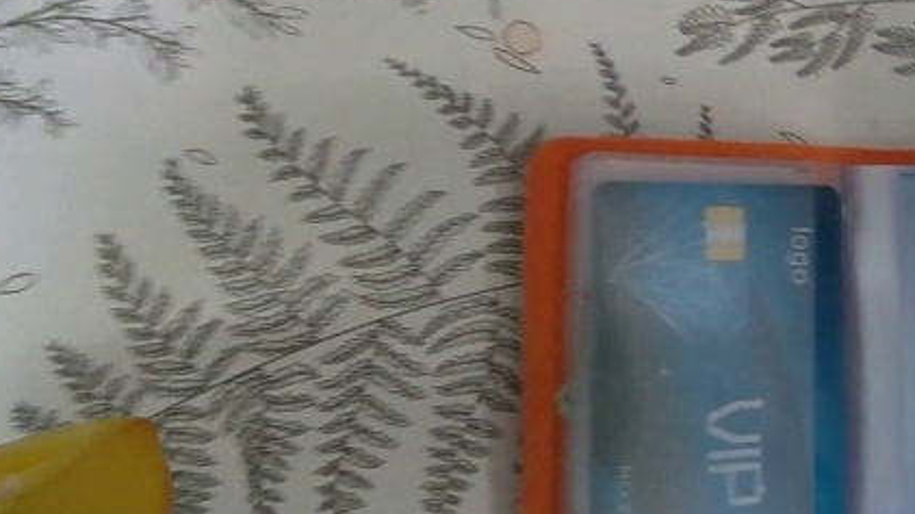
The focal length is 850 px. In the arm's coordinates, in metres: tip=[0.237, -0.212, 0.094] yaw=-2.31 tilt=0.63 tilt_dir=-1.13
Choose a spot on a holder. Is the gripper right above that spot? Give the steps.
Holder: at (545, 380)
Going straight down, the gripper lands at: (477, 361)
Gap right in the picture ≈ 0.012 m
Gap up in the picture ≈ -0.003 m
Picture right, in the arm's axes = (cos(yaw), sin(yaw)) = (cos(-2.31), sin(-2.31)) = (-0.674, -0.739)
Picture up, in the arm's axes = (-sin(yaw), cos(yaw)) = (0.739, -0.674)
Move = gap right · picture right + gap up · picture up = 0.012 · (-0.674, -0.739) + (-0.003) · (0.739, -0.674) = (-0.010, -0.007) m
New position = tip + move = (0.237, -0.212) + (-0.010, -0.007) = (0.227, -0.219) m
Distance to move = √((-0.010)² + (-0.007)²) = 0.012 m
Lined up (within 0.02 m)? 0.012 < 0.02, so yes
